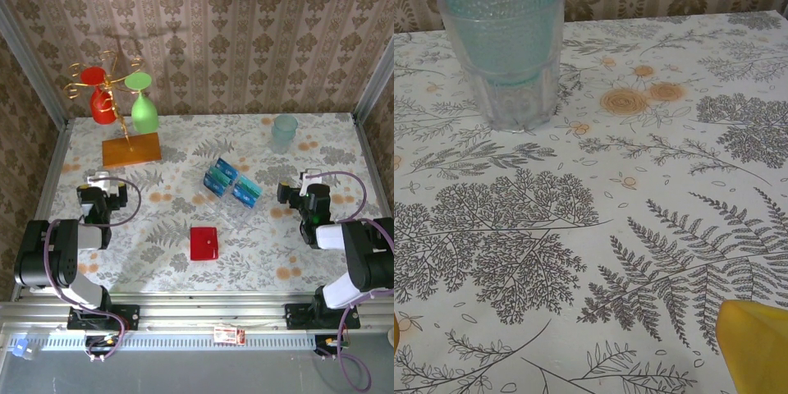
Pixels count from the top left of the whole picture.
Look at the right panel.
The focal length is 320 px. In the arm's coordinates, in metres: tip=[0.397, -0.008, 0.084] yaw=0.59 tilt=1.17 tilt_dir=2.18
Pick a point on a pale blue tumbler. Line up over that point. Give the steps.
Pale blue tumbler: pixel (503, 57)
Where the gripper would land: (563, 376)
Gap right in the image ≈ -0.032 m
Gap up in the image ≈ 0.174 m
Image right, in the arm's axes = (cos(yaw), sin(yaw)) = (cos(0.59), sin(0.59)) = (0.831, 0.556)
Image up, in the arm's axes = (-sin(yaw), cos(yaw)) = (-0.556, 0.831)
Move = gap right · image right + gap up · image up = -0.032 · (0.831, 0.556) + 0.174 · (-0.556, 0.831) = (-0.123, 0.127) m
Goal = tip + move = (0.397, -0.008) + (-0.123, 0.127) = (0.274, 0.119) m
Distance to move = √((-0.123)² + 0.127²) = 0.177 m
Lined up before the move (within 0.02 m)? 0.177 ≥ 0.02, so no
